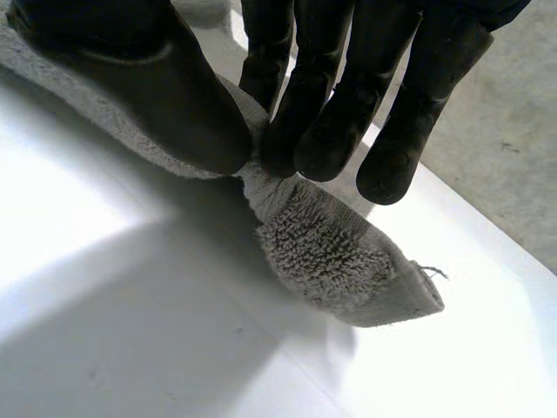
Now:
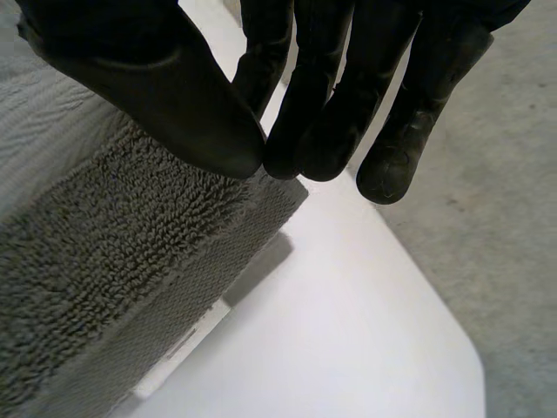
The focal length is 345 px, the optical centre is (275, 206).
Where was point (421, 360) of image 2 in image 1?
[525, 292]
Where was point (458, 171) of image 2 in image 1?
[505, 114]
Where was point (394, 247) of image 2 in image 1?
[459, 201]
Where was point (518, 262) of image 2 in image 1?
out of view
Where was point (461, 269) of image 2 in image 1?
[529, 207]
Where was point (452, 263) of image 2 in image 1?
[519, 203]
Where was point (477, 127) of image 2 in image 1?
[516, 69]
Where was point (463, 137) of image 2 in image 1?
[503, 81]
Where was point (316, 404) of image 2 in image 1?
[467, 329]
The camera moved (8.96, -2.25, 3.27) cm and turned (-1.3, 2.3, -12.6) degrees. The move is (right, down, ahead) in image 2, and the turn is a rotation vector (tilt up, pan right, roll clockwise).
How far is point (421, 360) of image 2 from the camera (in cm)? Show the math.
Same point in image 1: (525, 292)
Lens distortion: small
Without the rotation = (525, 292) rotated by (1.3, -2.3, 12.6) degrees = (480, 331)
Shift in x = 480 − 421 = 59 px
Pixels from centre = 480 − 275 = 205 px
Depth = (focal length × move right − pixels from centre × move ahead) ÷ shift = (345 × 8.96 − 205 × 3.27) ÷ 59 = (3091.2 − 670.35) ÷ 59 = 2420.85 ÷ 59 = 41.0 cm
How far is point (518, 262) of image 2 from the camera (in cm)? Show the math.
Same point in image 1: out of view, so can't triangulate
Estimated depth ≈ 50.6 cm
